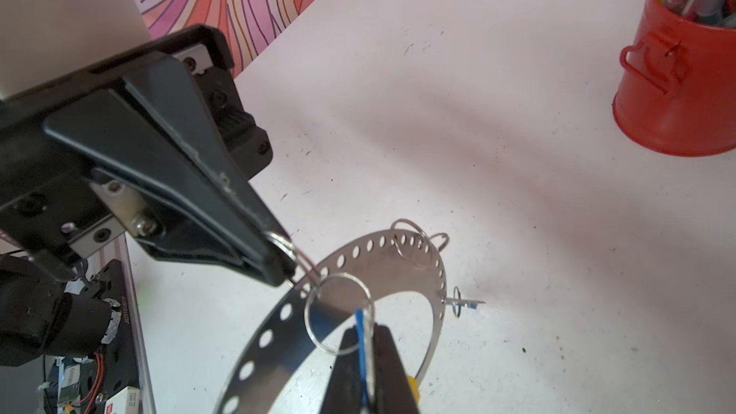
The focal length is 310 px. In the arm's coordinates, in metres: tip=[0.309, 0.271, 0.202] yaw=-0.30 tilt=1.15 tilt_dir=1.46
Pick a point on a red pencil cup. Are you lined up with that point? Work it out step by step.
Red pencil cup: pixel (707, 80)
Going straight down, the gripper lands at: (454, 385)
Offset right in the image ≈ 0.196 m
Offset up in the image ≈ 0.140 m
Image right, in the arm's axes = (cos(yaw), sin(yaw)) = (cos(-0.30), sin(-0.30)) = (0.955, -0.296)
Image up, in the arm's axes = (-sin(yaw), cos(yaw)) = (0.296, 0.955)
Move = offset right × image right + offset up × image up = 0.196 × (0.955, -0.296) + 0.140 × (0.296, 0.955) = (0.229, 0.076) m
Goal = tip + move = (0.309, 0.271) + (0.229, 0.076) = (0.538, 0.347) m
Distance to move = √(0.229² + 0.076²) = 0.241 m
Lined up (within 0.02 m)? 0.241 ≥ 0.02, so no
